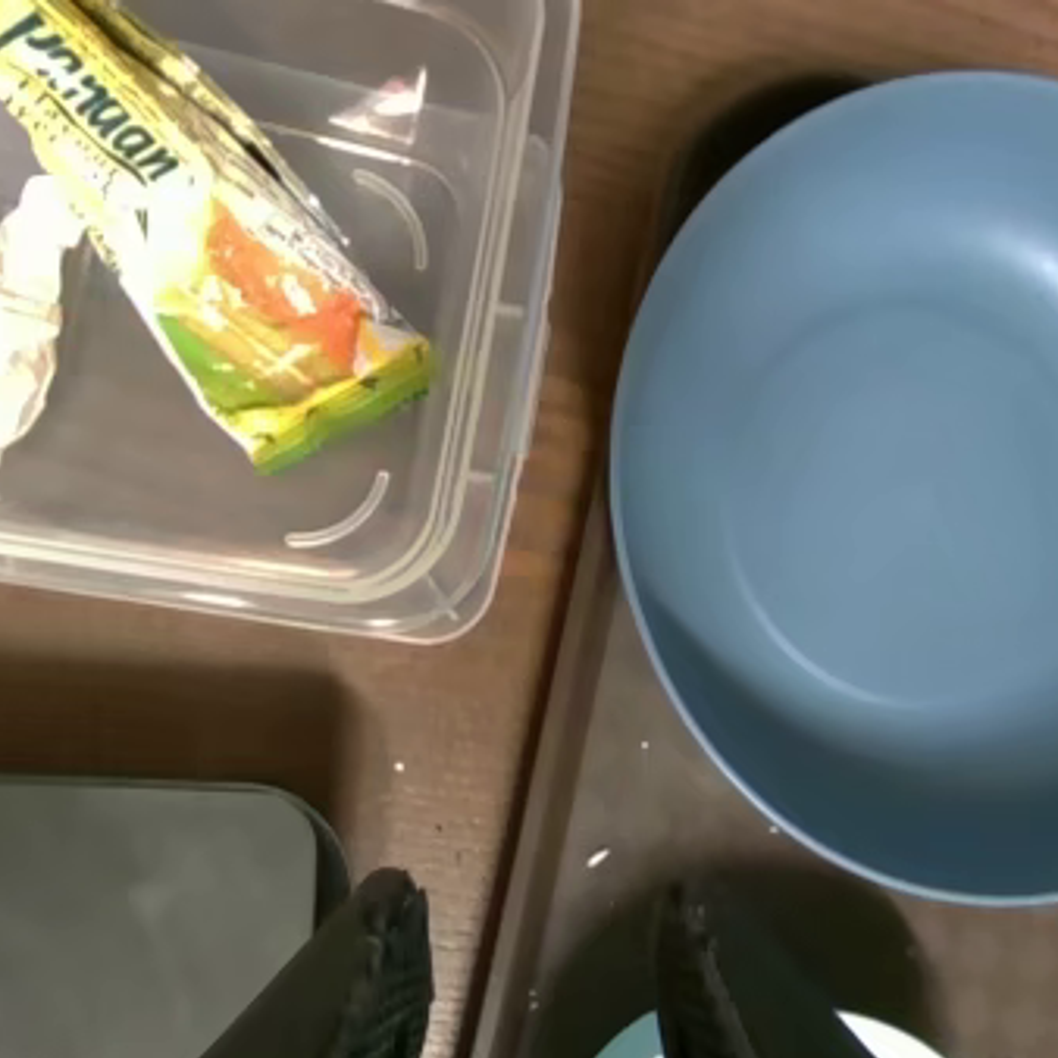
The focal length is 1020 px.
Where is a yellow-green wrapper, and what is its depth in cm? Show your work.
Pixel: (283, 333)
Edges: (103, 255), (258, 132)
Span in pixels = √((258 − 103)² + (255 − 132)²) = 198 px
Actual span ≈ 4.9 cm
Distance from the camera = focal length × actual span ÷ span in pixels = 1020 × 4.9 ÷ 198 = 25.2 cm
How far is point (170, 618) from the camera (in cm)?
26.1
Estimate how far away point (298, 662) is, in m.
0.266
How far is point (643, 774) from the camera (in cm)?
27.8
